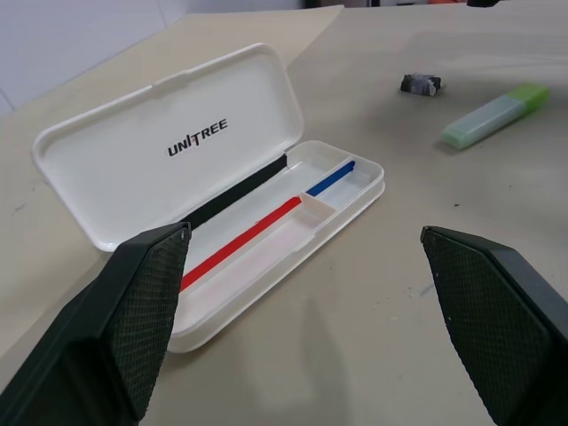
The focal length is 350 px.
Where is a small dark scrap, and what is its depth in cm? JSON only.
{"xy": [424, 84], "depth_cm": 37.1}
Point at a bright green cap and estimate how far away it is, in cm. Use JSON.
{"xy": [533, 93], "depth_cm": 32.1}
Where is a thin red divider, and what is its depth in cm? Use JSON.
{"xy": [293, 203], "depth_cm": 26.2}
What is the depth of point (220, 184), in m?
0.275
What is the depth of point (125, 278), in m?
0.066
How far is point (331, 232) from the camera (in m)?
0.234
